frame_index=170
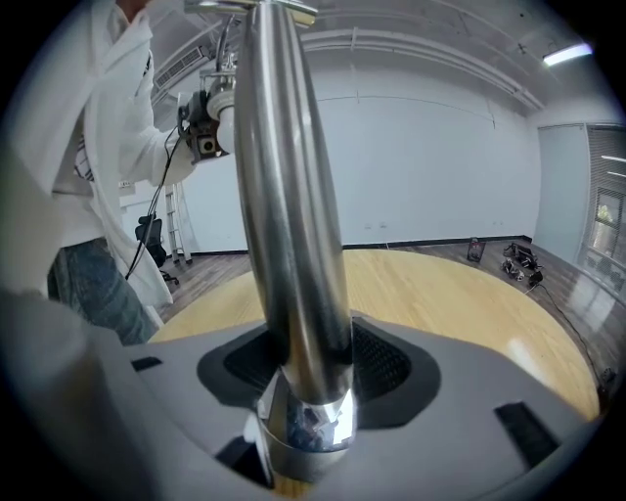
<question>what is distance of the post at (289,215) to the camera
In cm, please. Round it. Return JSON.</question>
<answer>{"answer_cm": 7}</answer>
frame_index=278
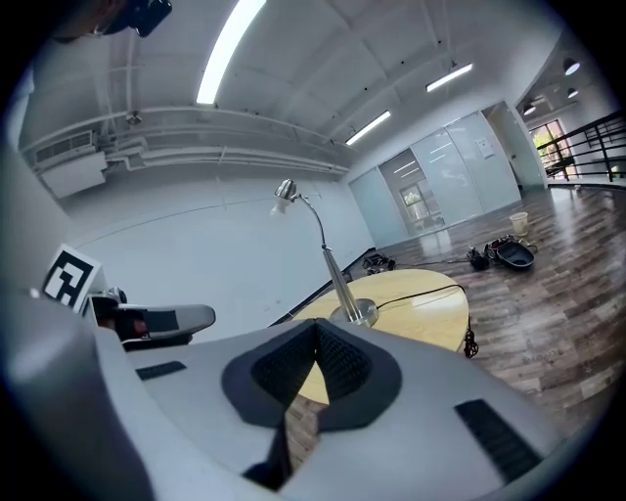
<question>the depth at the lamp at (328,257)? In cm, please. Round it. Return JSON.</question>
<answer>{"answer_cm": 41}</answer>
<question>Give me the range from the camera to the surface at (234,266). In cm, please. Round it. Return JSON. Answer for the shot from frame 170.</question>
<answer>{"answer_cm": 204}</answer>
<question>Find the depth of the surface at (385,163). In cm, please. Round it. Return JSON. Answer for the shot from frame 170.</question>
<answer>{"answer_cm": 169}</answer>
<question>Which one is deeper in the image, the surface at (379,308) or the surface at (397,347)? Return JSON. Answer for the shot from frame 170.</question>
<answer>{"answer": "surface at (379,308)"}</answer>
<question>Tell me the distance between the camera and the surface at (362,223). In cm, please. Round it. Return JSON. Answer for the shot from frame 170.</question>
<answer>{"answer_cm": 201}</answer>
